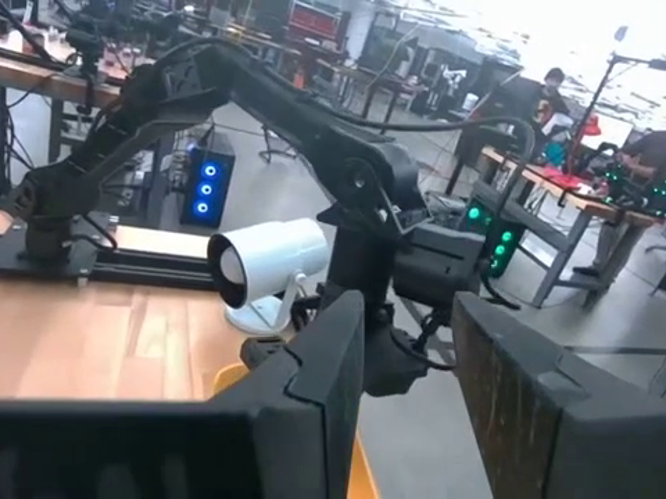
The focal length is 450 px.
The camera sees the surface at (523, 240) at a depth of 3.6 m.
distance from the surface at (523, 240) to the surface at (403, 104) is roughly 1.9 m
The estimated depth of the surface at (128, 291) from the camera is 0.7 m.
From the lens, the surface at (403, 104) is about 4.6 m away.
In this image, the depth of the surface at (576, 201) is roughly 2.9 m.
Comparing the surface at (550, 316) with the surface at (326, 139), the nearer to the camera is the surface at (326, 139).
